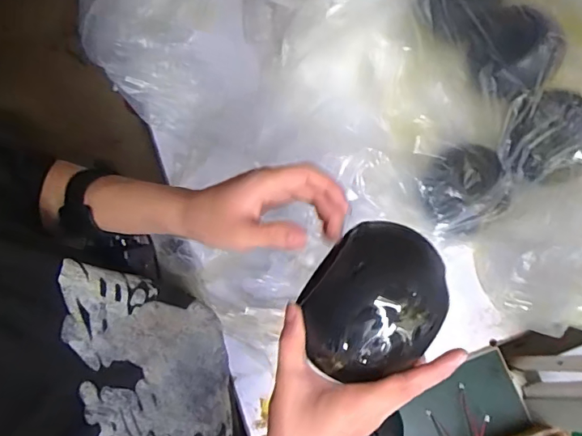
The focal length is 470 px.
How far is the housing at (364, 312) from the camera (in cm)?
33.8
